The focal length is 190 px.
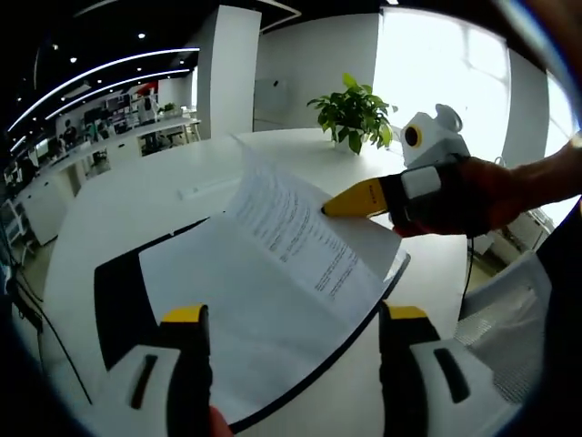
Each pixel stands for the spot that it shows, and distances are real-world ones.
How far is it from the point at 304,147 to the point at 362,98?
1.165 ft

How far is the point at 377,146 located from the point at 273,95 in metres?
2.786

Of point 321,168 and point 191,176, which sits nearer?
point 191,176

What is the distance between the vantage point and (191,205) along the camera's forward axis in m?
0.381

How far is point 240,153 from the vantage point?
0.701 meters

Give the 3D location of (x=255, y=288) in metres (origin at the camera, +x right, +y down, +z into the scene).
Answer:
(-0.049, 0.087, 0.228)

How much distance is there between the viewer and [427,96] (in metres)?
1.503

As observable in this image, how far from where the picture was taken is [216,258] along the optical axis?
26.3 centimetres

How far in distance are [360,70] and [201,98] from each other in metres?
2.298

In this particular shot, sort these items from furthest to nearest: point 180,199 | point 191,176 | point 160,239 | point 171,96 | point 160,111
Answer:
point 171,96, point 160,111, point 191,176, point 180,199, point 160,239

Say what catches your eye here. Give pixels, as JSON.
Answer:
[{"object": "lifted page", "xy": [300, 237]}]

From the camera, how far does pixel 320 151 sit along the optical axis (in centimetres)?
81.1

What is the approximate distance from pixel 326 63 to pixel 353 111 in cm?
231.2

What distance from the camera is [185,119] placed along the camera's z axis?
6.982 ft

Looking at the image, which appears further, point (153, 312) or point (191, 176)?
point (191, 176)

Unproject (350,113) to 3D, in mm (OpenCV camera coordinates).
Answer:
(238, -441, 693)

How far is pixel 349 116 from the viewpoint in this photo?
2.294 feet

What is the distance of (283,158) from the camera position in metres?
0.670
